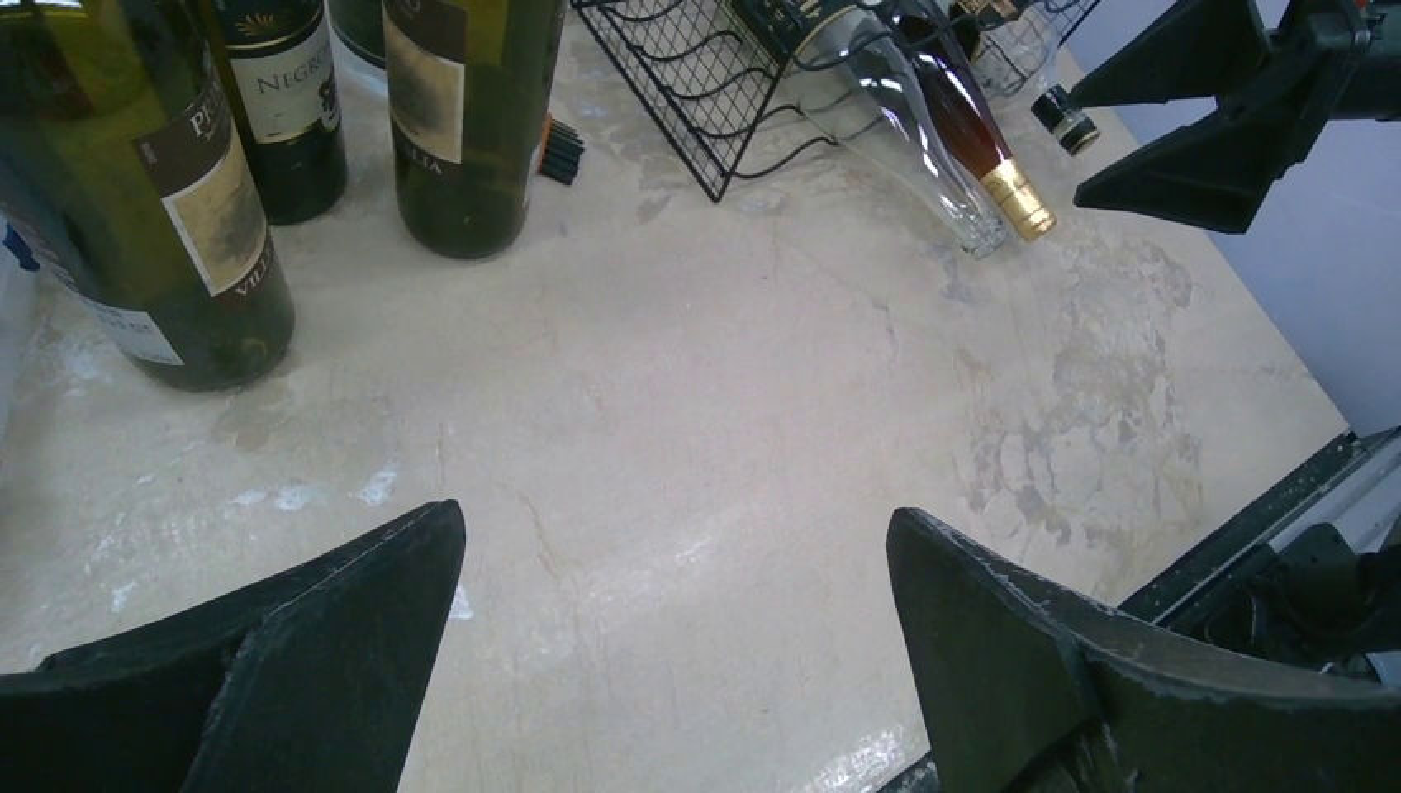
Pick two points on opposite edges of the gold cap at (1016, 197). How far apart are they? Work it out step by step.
Physical size: about 6.3 cm
Opposite edges: (996, 169), (1043, 234)
Apparent size = sqrt((1043 - 996)^2 + (234 - 169)^2) = 80 px
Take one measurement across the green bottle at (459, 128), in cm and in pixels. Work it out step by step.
Physical size: about 6.9 cm
Opposite edges: (392, 128), (542, 128)
Apparent size = 542 - 392 = 150 px
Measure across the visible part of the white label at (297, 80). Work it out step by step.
Physical size: about 4.2 cm
Opposite edges: (243, 98), (332, 69)
Apparent size = sqrt((332 - 243)^2 + (98 - 69)^2) = 94 px
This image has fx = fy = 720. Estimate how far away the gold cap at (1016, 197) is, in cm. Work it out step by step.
Depth = focal length * physical size / apparent size = 720 * 6.3 / 80 = 56.7 cm
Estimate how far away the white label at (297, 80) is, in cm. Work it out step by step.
Depth = focal length * physical size / apparent size = 720 * 4.2 / 94 = 32.2 cm
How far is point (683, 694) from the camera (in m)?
0.36
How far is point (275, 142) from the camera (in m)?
0.34
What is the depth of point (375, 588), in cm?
10.8
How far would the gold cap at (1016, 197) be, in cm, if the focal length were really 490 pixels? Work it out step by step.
Depth = focal length * physical size / apparent size = 490 * 6.3 / 80 = 38.6 cm
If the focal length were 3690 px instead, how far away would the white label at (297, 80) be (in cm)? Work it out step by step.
Depth = focal length * physical size / apparent size = 3690 * 4.2 / 94 = 164.9 cm
